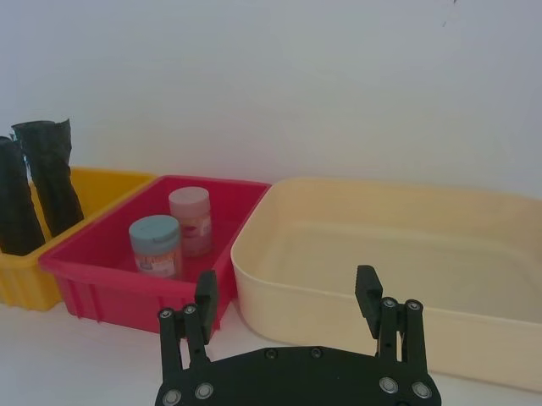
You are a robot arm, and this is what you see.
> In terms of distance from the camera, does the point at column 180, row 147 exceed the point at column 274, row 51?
Yes
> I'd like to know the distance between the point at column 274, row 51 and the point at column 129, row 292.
35.2 cm
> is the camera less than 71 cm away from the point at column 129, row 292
Yes
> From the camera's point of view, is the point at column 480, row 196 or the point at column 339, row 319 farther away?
The point at column 480, row 196
